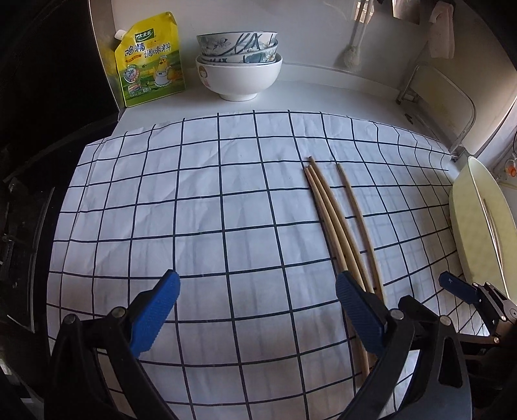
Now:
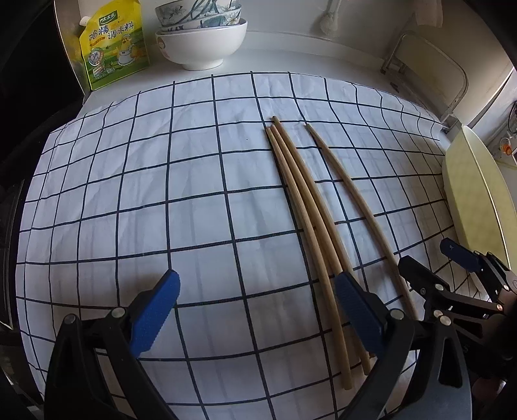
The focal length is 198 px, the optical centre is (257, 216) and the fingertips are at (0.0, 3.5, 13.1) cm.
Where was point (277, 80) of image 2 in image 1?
[310, 120]
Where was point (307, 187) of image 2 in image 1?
[339, 222]
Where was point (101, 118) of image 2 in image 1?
[145, 140]
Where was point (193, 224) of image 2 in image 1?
[249, 251]
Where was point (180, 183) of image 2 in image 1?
[234, 214]
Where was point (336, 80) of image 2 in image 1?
[360, 120]
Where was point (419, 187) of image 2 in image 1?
[428, 218]
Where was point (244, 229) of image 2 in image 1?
[291, 257]
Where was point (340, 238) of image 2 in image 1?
[364, 264]
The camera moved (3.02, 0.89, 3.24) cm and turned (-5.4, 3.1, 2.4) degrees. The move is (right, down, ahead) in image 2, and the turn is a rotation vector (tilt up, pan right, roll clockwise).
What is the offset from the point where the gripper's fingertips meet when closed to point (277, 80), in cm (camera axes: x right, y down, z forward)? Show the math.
Match in image 1: (310, 120)
Lens distortion: too large to triangulate
Depth by eye: about 19.7 cm
Right of the camera: about 2.3 cm
Down from the camera: about -16.4 cm
Offset = (right, down, depth) - fingertips = (2.3, -16.4, 19.7) - (0.0, 3.5, 13.1) = (2.3, -19.9, 6.6) cm
Would closing now pinch that exact spot? no
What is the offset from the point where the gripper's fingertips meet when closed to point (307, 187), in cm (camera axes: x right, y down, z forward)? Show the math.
Match in image 1: (339, 222)
Lens distortion: too large to triangulate
Depth by eye: about 15.4 cm
Right of the camera = (x - centre x) * depth / focal length = (307 - 257) * 15.4 / 198 = 3.9 cm
Down from the camera = (y - centre y) * depth / focal length = (187 - 216) * 15.4 / 198 = -2.3 cm
Offset = (right, down, depth) - fingertips = (3.9, -2.3, 15.4) - (0.0, 3.5, 13.1) = (3.9, -5.8, 2.3) cm
Would closing now pinch that exact spot? no
